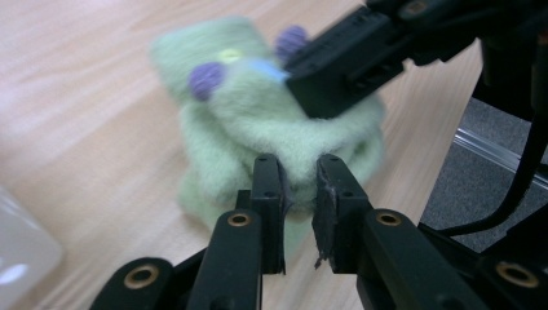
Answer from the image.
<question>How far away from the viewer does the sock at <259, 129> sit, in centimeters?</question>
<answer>Roughly 11.0cm.</answer>
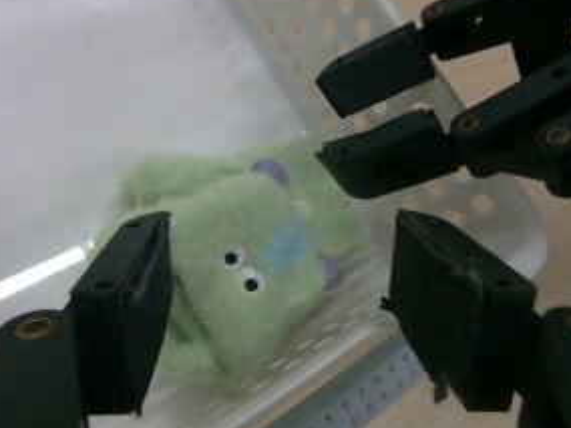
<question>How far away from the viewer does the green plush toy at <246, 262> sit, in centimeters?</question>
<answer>Roughly 15.2cm.</answer>
